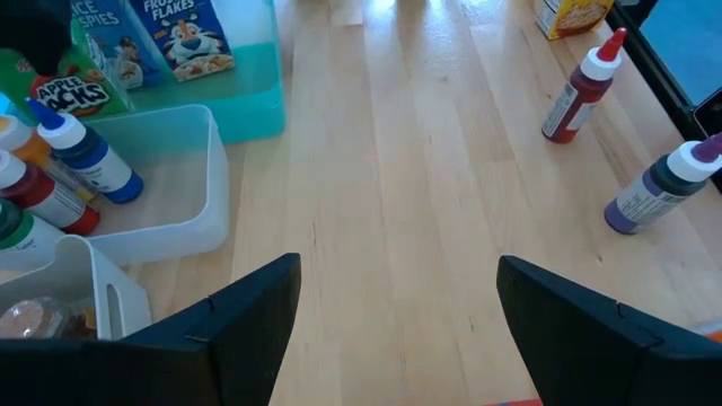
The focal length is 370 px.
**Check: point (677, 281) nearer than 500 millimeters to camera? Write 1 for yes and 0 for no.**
1

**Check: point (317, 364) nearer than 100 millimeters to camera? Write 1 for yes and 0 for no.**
0

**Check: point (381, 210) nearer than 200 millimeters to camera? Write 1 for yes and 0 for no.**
0

